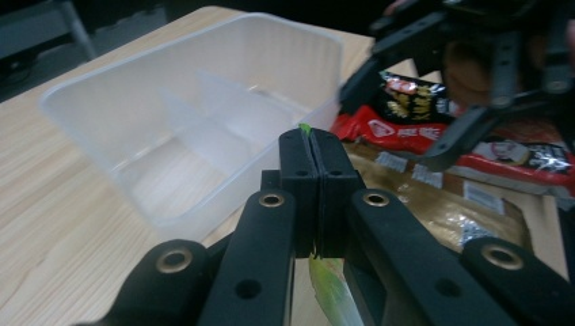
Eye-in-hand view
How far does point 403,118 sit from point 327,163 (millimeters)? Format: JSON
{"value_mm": 247}
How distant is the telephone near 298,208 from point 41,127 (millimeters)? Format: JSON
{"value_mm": null}
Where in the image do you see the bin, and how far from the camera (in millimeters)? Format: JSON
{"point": [168, 116], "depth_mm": 307}
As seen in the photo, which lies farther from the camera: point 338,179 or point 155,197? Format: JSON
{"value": "point 155,197"}
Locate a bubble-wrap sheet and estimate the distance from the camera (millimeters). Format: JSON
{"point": null, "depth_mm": null}
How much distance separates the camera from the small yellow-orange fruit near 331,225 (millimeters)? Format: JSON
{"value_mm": null}
